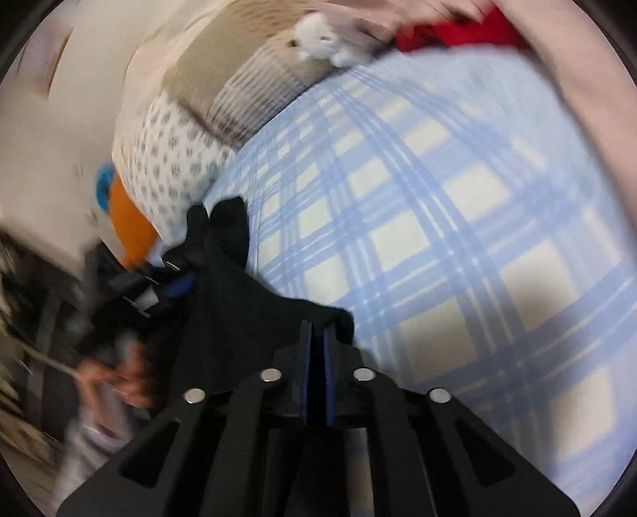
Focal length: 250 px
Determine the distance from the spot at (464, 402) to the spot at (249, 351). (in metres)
0.129
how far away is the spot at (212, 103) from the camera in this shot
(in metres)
0.459
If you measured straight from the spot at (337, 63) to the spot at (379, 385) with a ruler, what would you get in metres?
0.516
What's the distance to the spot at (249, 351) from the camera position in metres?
0.149
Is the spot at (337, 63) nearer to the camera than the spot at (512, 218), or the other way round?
spot at (512, 218)
